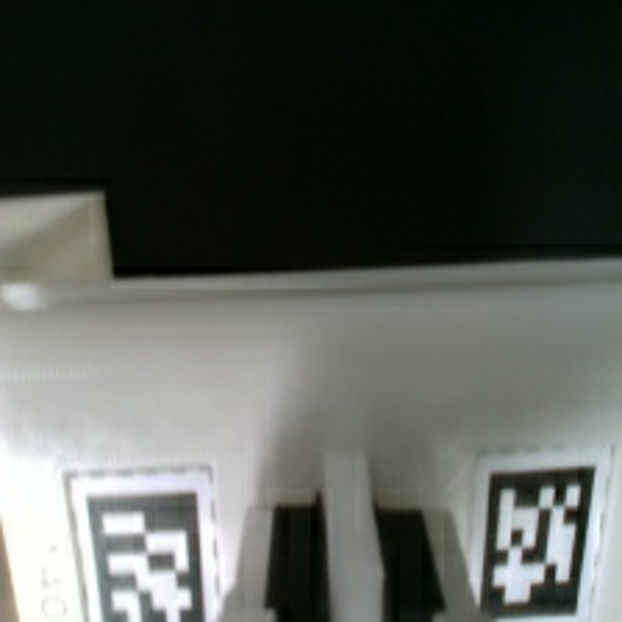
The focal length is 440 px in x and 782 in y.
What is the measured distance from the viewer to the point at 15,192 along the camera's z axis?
0.412 feet

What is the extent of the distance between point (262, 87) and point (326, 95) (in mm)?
18

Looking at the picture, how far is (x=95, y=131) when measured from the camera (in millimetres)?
124

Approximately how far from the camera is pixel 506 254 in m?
0.134

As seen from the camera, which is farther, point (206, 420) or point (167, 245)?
point (167, 245)

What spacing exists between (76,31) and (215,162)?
4.1 centimetres

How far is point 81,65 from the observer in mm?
121

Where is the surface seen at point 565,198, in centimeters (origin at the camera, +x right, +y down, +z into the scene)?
(7.5, -1.8, 13.2)

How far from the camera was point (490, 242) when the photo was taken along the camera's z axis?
13.4 cm

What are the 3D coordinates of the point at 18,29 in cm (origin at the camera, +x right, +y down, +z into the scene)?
(-8.1, -4.2, 11.9)

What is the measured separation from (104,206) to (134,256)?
0.44 inches

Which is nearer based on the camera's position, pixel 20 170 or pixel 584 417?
pixel 584 417

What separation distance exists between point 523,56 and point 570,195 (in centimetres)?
2.8

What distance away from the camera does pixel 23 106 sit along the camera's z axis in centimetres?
12.2

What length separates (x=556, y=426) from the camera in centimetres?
8.3

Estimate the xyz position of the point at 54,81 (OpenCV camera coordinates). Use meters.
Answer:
(-0.072, -0.035, 0.121)

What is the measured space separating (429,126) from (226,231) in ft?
0.203

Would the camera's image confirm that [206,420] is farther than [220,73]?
No

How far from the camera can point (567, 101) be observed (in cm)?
12.8

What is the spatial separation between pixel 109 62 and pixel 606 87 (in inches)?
5.58

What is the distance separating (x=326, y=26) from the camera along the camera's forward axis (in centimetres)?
12.2
